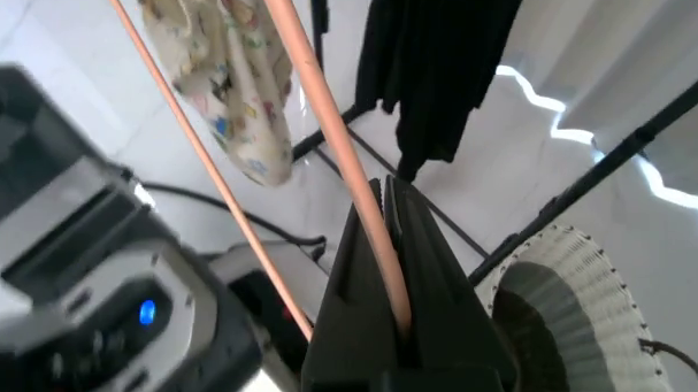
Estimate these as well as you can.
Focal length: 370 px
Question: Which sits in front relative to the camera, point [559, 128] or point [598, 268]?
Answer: Point [598, 268]

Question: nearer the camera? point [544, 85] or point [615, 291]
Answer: Point [615, 291]

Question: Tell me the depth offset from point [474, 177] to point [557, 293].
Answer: About -424 mm

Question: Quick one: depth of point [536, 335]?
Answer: About 940 mm

